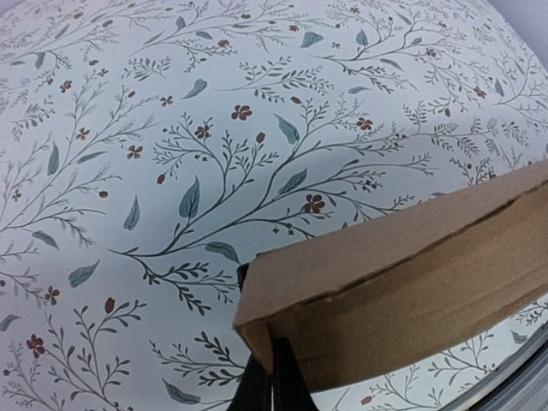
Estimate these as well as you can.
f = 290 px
* **depth reading for point (276, 122) (mm):** 231
* **depth reading for point (226, 85) (mm):** 242
* **depth reading for point (116, 370) (mm):** 159
